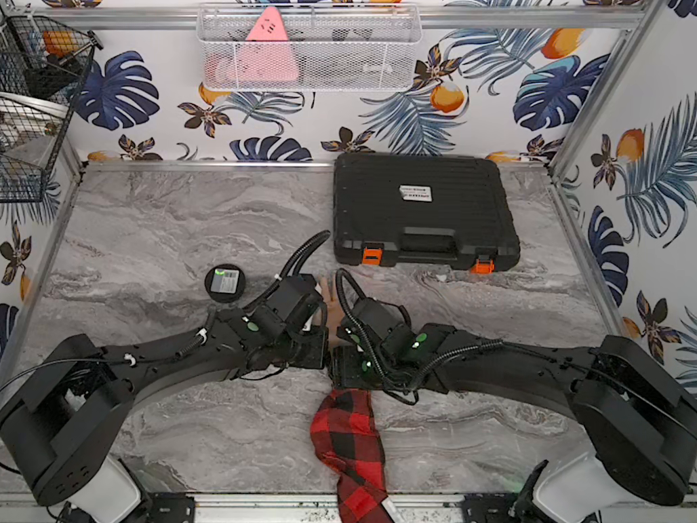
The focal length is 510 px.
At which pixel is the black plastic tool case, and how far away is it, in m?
(441, 211), 1.065 m
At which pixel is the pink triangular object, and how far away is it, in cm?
(266, 57), 88.9 cm
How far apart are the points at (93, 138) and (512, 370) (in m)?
1.06
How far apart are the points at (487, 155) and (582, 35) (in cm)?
35.0
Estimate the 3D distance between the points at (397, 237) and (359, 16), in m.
0.43
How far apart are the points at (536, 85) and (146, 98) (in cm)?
86.2
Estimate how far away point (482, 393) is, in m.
0.59
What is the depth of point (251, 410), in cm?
87.5
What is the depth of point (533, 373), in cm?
51.3
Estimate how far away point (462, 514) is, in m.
0.77
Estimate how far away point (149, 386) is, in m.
0.49
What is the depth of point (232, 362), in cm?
60.2
